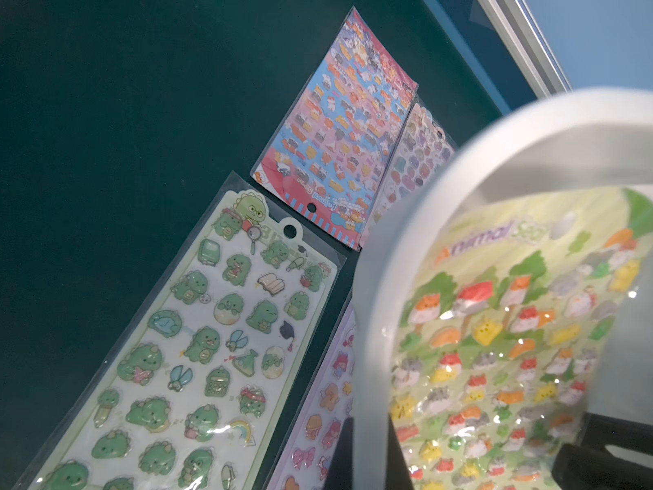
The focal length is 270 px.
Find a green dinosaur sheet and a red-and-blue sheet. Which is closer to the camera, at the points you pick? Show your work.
Green dinosaur sheet: at (210, 339), depth ≈ 16.2 cm
Red-and-blue sheet: at (337, 140), depth ≈ 23.6 cm
Compare the depths: 16.2 < 23.6
Closer: green dinosaur sheet
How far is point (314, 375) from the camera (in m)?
0.194
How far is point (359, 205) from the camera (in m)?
0.239
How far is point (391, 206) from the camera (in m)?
0.260
